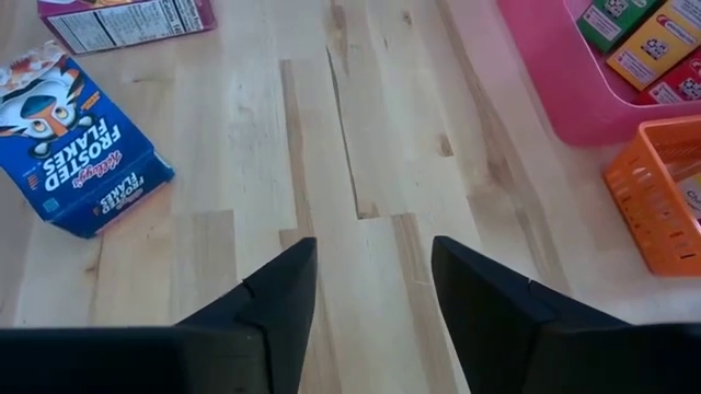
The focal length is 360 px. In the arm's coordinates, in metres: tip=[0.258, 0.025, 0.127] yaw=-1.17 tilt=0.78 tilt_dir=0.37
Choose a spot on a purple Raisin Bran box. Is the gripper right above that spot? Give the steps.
Purple Raisin Bran box: at (95, 25)
Spot straight below the gripper: (357, 309)
Error right in the picture ≈ -0.206 m
Error up in the picture ≈ 0.207 m
Picture right, in the arm's axes = (cos(yaw), sin(yaw)) = (cos(-1.17), sin(-1.17)) = (0.390, -0.921)
Picture up, in the arm's axes = (-sin(yaw), cos(yaw)) = (0.921, 0.390)
Move = error right * picture right + error up * picture up = -0.206 * (0.390, -0.921) + 0.207 * (0.921, 0.390) = (0.110, 0.270) m
Goal = tip + move = (0.258, 0.025) + (0.110, 0.270) = (0.368, 0.295) m
Distance to move = sqrt(0.110^2 + 0.270^2) = 0.292 m
Lined up (within 0.02 m)? 0.292 >= 0.02, so no
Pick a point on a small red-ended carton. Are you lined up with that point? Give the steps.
Small red-ended carton: at (675, 88)
Spot straight below the gripper: (357, 309)
Error right in the picture ≈ 0.266 m
Error up in the picture ≈ 0.175 m
Picture right, in the arm's axes = (cos(yaw), sin(yaw)) = (cos(-1.17), sin(-1.17)) = (0.390, -0.921)
Picture up, in the arm's axes = (-sin(yaw), cos(yaw)) = (0.921, 0.390)
Move = error right * picture right + error up * picture up = 0.266 * (0.390, -0.921) + 0.175 * (0.921, 0.390) = (0.265, -0.177) m
Goal = tip + move = (0.258, 0.025) + (0.265, -0.177) = (0.523, -0.152) m
Distance to move = sqrt(0.265^2 + (-0.177)^2) = 0.319 m
Lined up (within 0.02 m)? 0.319 >= 0.02, so no
